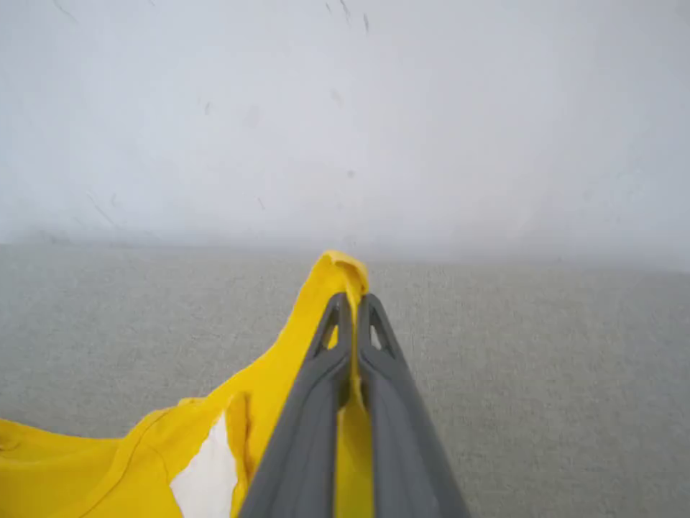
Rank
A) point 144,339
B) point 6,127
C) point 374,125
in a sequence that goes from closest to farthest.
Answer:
point 144,339
point 374,125
point 6,127

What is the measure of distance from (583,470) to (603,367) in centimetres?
8.5

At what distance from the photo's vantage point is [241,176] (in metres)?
0.442

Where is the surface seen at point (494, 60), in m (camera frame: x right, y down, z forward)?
(0.130, -0.173, 0.303)

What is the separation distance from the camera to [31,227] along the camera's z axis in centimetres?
59.3

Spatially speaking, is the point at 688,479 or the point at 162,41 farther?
the point at 162,41

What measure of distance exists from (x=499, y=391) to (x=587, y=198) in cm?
26.2

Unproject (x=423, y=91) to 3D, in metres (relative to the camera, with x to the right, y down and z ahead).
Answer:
(0.074, -0.159, 0.332)

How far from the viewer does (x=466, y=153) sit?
0.369 meters

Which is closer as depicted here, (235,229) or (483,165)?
(483,165)

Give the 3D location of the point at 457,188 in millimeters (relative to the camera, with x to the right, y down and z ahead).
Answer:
(127, -80, 402)

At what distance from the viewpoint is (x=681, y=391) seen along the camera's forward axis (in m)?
0.239

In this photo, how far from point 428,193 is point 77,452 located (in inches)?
15.03

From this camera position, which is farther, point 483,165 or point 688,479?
point 483,165

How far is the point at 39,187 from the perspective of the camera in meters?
0.521

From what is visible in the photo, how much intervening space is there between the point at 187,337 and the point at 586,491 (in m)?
0.303

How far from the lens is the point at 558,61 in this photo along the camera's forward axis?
0.294 meters

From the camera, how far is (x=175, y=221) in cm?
51.9

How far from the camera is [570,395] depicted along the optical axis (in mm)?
242

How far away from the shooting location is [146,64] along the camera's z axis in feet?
1.182

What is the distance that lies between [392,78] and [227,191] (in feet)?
0.825

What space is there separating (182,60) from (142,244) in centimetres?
32.4

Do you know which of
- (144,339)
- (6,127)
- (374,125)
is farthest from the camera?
(6,127)
